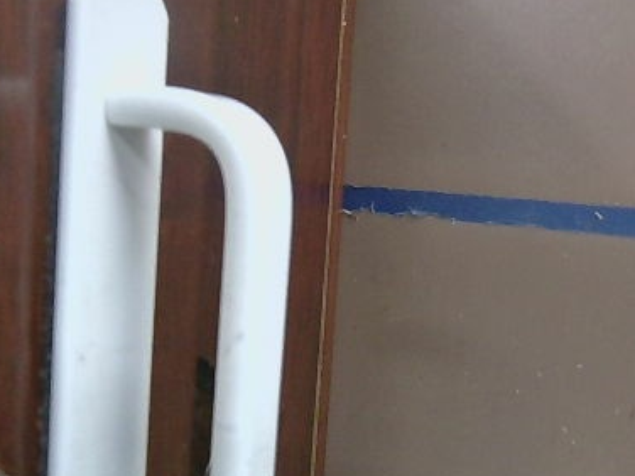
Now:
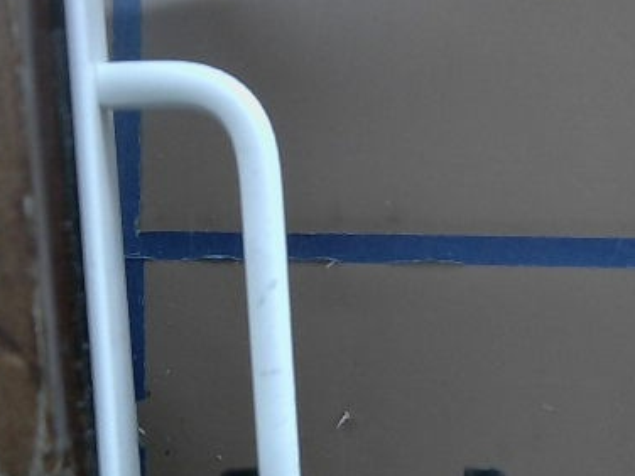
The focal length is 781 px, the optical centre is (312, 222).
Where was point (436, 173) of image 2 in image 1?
out of view
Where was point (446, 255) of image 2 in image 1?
out of view
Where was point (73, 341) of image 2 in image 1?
on the gripper
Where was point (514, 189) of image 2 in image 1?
out of view
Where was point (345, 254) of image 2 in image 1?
out of view
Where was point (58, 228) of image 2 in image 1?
on the gripper
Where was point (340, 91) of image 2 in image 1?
out of view
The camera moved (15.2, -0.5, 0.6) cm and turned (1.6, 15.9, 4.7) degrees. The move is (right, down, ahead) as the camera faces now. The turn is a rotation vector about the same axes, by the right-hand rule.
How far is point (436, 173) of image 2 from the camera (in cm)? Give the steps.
In image 1: out of view, so can't triangulate
Depth by eye ≈ 25.9 cm
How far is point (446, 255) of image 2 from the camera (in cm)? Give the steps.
In image 1: out of view, so can't triangulate
Depth by eye ≈ 26.0 cm
